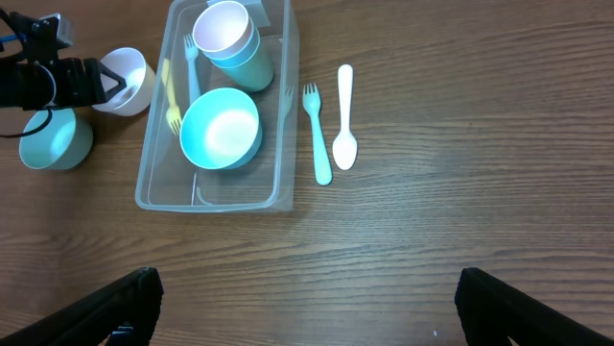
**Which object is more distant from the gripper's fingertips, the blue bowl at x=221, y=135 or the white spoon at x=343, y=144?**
the blue bowl

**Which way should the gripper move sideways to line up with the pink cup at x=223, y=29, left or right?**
left

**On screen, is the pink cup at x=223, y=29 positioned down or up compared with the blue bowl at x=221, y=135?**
up

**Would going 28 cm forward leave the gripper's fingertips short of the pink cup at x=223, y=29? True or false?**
true

